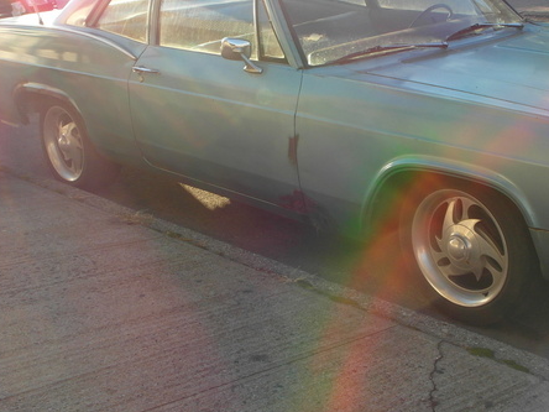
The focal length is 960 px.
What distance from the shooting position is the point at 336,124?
4.30 m

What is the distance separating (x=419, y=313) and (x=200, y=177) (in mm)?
1523

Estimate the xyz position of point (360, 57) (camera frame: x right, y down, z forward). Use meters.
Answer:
(0.41, -0.71, 4.57)

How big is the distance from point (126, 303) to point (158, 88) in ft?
4.14

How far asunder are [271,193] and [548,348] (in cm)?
157

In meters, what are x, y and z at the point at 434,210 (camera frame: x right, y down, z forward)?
(0.70, 0.02, 4.16)

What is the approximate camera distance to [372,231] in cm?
436

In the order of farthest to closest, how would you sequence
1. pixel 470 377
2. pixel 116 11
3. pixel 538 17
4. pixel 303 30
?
pixel 538 17 → pixel 116 11 → pixel 303 30 → pixel 470 377

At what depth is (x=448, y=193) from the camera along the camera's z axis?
13.2 feet

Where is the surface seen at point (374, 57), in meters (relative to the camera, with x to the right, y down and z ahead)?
(0.48, -0.71, 4.59)

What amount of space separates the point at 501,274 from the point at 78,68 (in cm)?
299

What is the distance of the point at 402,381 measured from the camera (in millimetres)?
3720

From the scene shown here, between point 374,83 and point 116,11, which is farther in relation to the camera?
point 116,11

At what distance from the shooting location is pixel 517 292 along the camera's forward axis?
389cm

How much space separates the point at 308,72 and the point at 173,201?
1988 millimetres

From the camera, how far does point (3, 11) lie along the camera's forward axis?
10.6 metres

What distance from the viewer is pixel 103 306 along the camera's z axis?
4609mm

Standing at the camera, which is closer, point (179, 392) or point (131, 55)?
point (179, 392)

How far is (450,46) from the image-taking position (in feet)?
15.5

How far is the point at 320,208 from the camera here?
454cm

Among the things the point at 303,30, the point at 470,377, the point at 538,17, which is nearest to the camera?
the point at 470,377

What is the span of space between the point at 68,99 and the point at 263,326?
2373 millimetres
